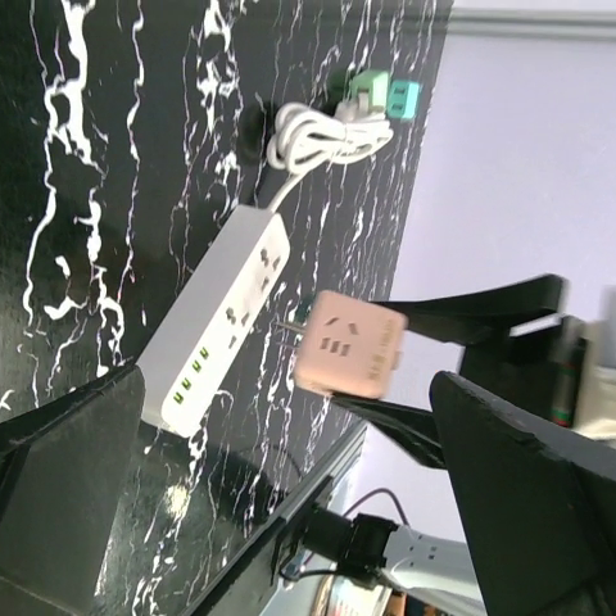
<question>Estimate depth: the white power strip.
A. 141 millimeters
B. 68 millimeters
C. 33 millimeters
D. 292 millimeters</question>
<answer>D</answer>
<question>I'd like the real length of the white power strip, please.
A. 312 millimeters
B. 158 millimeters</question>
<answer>B</answer>
